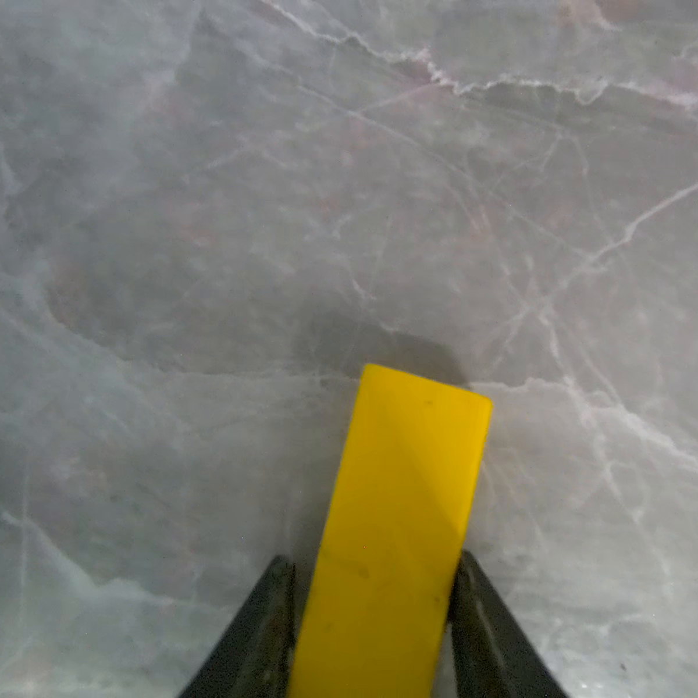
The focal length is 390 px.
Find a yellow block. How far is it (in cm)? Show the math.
Pixel: (374, 616)
Opposite edges: (324, 529), (458, 559)
Size in the image = √((458 - 324)² + (559 - 529)²) = 137 px
Actual size ≈ 2.8 cm
Depth = focal length · actual size / size in the image = 390 · 2.8 / 137 = 8.0 cm
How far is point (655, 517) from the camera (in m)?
0.095
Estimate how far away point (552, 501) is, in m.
0.096
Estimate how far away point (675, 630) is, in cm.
9.3
